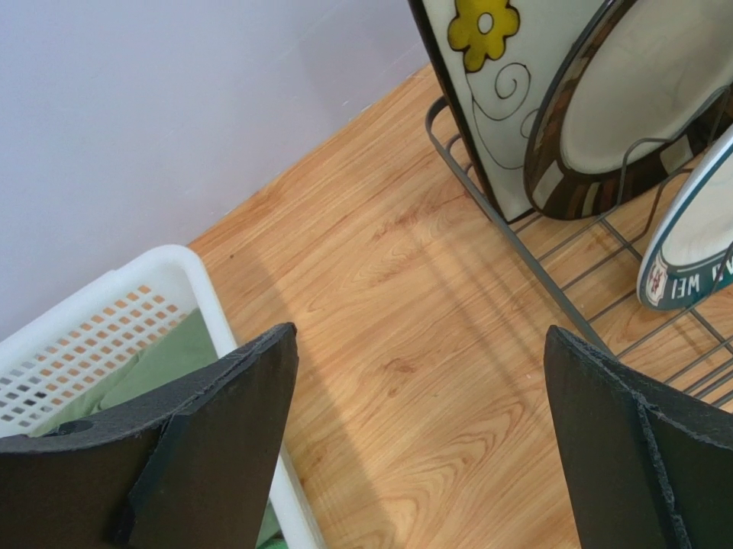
If a marble started at the white basket at (3, 395) and rolled straight toward the left edge of the photo, would it cross the photo's centre line?
=> no
Before grasping, the arm should get the white basket at (3, 395) into the image centre. Should the camera yaw left or right?
=> left
